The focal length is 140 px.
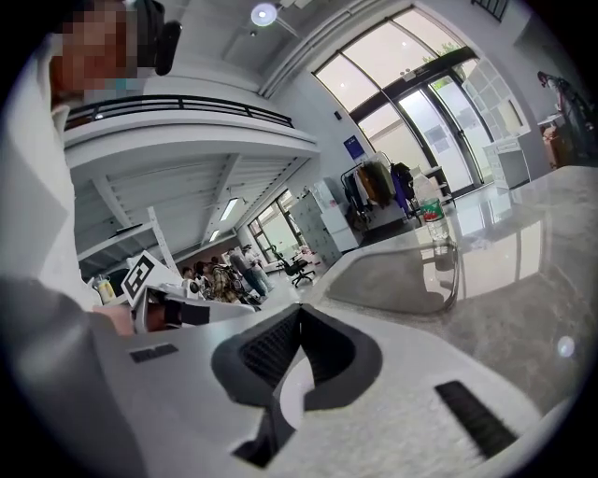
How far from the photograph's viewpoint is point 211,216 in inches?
137.72

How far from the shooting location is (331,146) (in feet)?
9.469

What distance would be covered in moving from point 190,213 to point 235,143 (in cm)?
242.2

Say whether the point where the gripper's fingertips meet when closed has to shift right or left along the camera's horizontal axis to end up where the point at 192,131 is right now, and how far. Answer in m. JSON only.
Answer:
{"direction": "left", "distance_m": 1.255}

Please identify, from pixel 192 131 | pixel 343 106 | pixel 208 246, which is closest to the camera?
pixel 192 131

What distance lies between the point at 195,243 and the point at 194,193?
10.155ft

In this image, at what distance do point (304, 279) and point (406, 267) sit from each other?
3325 mm

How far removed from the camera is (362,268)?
0.467m

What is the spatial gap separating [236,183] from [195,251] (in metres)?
3.369

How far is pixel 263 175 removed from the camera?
346.9 cm

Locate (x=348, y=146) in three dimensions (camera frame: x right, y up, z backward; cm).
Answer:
(103.5, 188.9, -267.0)

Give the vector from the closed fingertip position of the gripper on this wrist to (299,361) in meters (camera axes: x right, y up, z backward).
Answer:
(0.004, -0.204, -0.117)

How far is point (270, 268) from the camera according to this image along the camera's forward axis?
509.9cm

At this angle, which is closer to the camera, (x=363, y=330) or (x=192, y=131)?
(x=363, y=330)

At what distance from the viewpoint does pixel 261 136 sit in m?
1.935

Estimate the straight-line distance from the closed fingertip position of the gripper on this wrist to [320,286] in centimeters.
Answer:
44.0

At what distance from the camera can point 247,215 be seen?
4873 millimetres

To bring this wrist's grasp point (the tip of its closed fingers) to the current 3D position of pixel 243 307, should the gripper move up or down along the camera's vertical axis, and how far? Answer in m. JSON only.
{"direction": "down", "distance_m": 0.021}

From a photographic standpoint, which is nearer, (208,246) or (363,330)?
(363,330)

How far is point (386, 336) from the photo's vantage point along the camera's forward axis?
0.623ft

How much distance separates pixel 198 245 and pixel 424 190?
621.2cm

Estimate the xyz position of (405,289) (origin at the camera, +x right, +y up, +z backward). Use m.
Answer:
(0.234, -0.128, -0.262)

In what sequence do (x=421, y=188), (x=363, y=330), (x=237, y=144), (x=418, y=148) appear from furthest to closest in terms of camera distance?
(x=418, y=148), (x=237, y=144), (x=421, y=188), (x=363, y=330)

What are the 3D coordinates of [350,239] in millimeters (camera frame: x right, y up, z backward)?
(1043, -127, -2847)

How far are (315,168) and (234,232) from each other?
148.67 inches

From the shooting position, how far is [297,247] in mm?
4874
